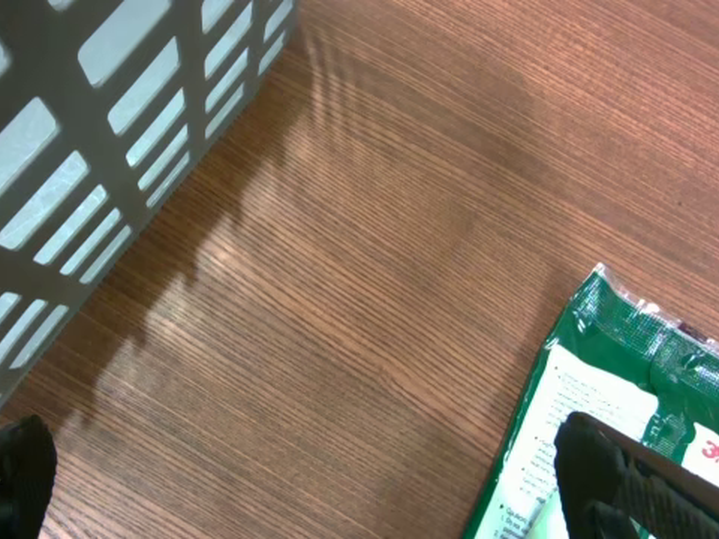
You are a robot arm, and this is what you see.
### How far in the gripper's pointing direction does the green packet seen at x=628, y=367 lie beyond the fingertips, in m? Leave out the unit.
0.116

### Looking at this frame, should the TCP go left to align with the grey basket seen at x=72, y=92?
Yes.

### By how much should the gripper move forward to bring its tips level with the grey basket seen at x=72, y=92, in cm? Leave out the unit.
3.5

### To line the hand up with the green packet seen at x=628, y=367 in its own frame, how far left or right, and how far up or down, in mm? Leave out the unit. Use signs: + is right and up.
[152, -70]

